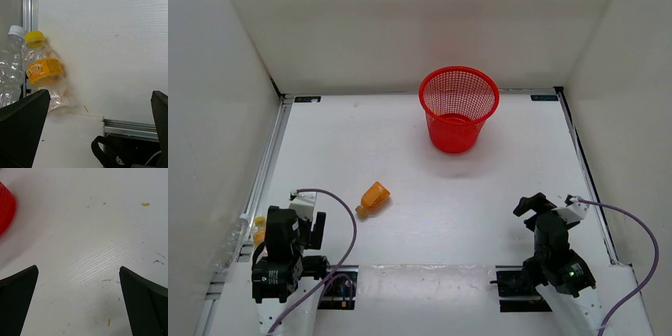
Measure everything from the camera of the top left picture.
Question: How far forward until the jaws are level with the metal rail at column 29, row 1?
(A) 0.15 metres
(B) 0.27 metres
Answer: B

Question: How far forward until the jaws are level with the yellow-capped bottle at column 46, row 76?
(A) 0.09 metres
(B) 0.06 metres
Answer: A

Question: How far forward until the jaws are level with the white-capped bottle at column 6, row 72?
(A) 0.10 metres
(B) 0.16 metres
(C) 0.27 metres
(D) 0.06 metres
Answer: B

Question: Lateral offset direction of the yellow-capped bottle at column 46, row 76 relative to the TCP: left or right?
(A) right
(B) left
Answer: B

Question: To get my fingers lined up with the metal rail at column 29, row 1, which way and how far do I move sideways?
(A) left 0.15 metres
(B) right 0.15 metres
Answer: A

